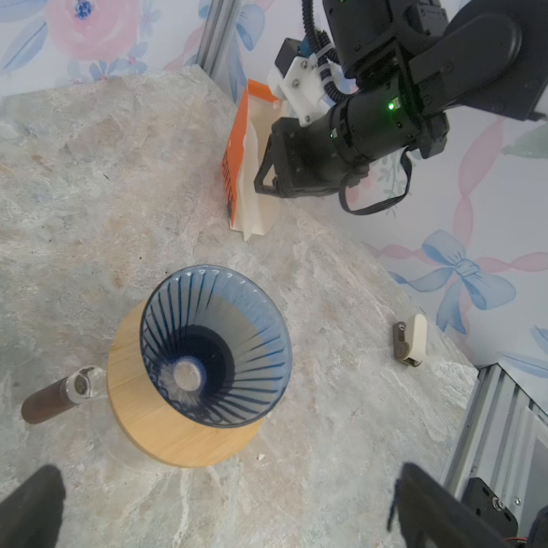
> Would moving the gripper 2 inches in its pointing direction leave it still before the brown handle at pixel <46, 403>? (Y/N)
Y
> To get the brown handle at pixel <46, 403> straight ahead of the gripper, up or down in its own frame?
down
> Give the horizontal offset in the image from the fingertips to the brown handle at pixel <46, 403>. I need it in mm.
130 millimetres to the left
